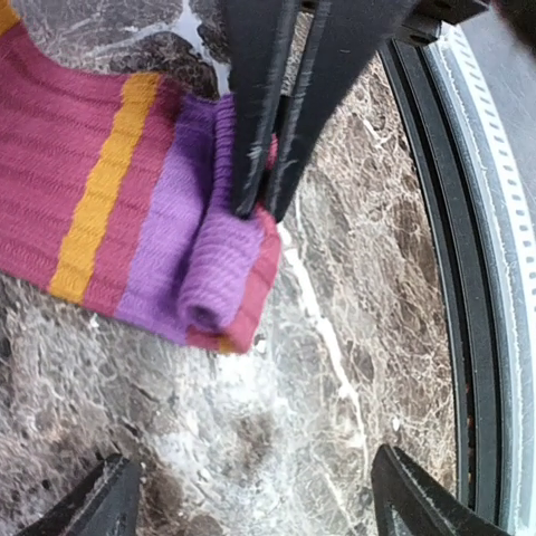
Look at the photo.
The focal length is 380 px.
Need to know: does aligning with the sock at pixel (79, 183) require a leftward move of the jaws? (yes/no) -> yes
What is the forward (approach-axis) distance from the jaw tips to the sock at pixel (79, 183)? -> Approximately 41 mm.
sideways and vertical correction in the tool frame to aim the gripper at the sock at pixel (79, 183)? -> Left: 52 mm; up: 68 mm.
